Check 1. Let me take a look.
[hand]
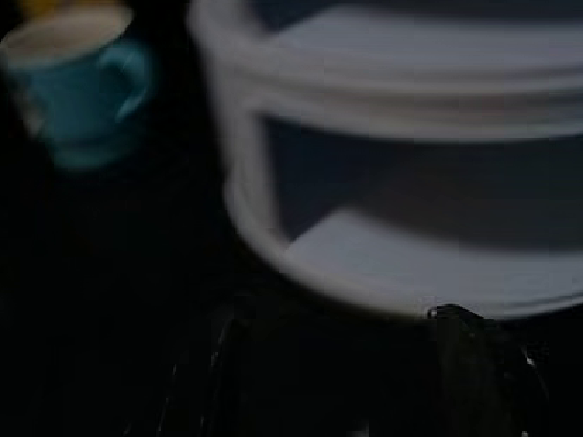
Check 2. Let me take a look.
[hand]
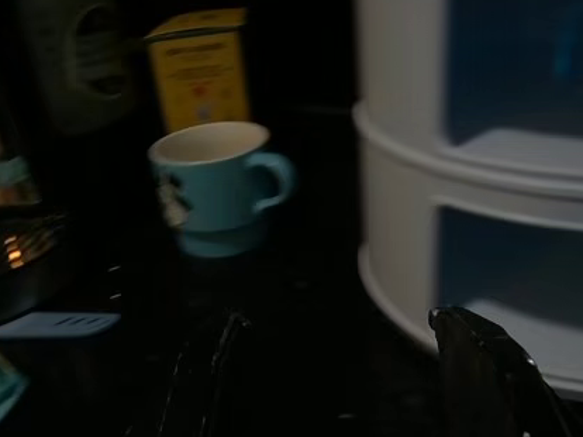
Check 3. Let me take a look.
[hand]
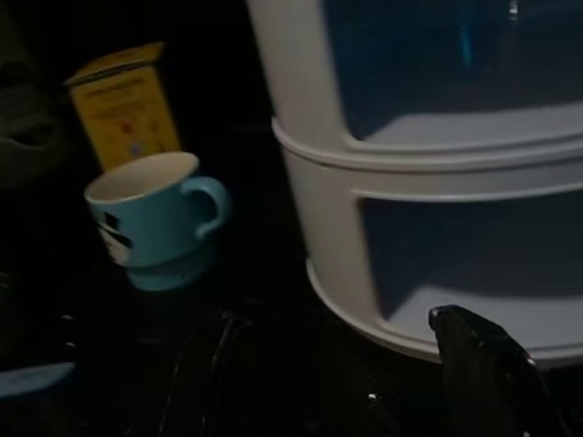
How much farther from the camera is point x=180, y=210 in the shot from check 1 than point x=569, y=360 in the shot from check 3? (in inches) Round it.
3 in
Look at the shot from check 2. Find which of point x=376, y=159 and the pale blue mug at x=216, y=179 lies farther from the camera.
The pale blue mug at x=216, y=179
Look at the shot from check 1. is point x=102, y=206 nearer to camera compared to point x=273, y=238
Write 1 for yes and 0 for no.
0
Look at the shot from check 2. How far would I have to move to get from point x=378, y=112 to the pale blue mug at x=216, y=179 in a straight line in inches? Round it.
6 in
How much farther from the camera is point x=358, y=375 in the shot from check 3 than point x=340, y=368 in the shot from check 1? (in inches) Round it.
2 in
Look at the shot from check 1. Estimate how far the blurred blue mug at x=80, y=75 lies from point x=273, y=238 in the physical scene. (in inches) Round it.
7 in
